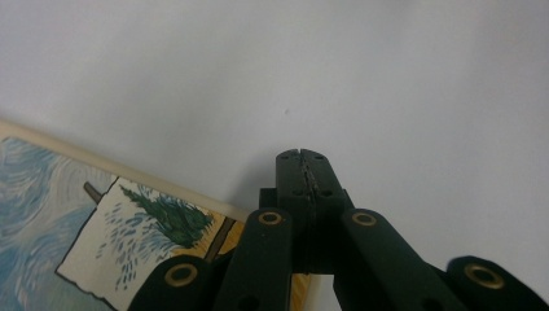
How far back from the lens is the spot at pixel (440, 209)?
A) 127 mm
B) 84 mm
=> A) 127 mm
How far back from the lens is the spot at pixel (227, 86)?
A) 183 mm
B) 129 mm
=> B) 129 mm
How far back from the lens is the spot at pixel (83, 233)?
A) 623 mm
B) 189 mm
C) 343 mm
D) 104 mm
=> D) 104 mm
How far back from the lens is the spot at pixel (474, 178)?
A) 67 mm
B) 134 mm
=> B) 134 mm
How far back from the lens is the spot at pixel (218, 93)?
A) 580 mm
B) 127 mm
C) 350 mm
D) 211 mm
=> B) 127 mm
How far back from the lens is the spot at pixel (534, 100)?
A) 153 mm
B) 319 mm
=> A) 153 mm
